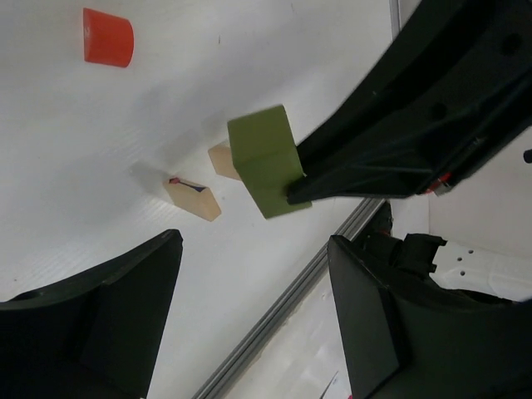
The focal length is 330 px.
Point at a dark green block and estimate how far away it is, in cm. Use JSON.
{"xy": [267, 164], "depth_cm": 15.3}
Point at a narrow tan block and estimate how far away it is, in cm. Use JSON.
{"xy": [193, 197], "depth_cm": 27.7}
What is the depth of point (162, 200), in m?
0.313
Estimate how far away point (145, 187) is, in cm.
29.7
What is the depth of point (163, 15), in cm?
27.5
